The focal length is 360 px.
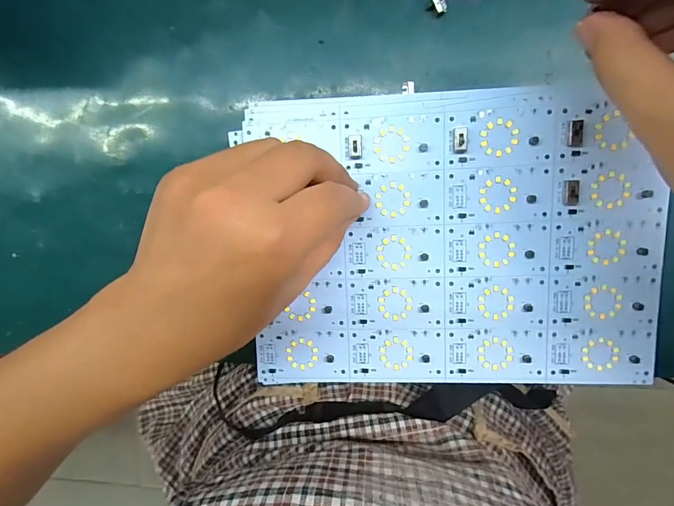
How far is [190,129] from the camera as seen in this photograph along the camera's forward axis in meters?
0.278

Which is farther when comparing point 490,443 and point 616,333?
point 490,443

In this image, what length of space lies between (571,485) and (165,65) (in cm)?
54.6

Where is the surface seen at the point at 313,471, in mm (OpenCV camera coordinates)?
(-12, 110, 182)

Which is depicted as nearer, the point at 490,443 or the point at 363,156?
the point at 363,156

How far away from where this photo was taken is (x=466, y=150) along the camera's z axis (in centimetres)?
20.8

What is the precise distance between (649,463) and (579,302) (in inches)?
47.24

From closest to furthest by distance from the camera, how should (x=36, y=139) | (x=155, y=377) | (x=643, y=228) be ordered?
(x=155, y=377), (x=643, y=228), (x=36, y=139)

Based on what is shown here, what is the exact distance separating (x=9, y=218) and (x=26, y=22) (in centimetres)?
15.9

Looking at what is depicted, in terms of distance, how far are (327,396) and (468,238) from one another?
0.176 meters

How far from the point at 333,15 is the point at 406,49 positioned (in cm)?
5.8

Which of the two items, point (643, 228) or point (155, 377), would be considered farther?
point (643, 228)

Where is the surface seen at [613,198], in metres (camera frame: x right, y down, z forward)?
(0.154, -0.030, 0.202)

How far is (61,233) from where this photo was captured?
1.043 feet

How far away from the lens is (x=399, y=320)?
22.6 cm

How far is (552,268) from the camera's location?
0.212 m

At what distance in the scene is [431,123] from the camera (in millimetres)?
208

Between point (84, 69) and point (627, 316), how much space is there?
41.9cm

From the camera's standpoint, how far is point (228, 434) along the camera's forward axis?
1.022 ft

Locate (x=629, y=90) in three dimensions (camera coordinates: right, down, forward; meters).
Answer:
(0.115, -0.064, 0.143)

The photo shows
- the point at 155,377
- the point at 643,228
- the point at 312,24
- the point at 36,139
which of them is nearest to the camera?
the point at 155,377

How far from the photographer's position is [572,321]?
8.46 inches

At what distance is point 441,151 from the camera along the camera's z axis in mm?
210
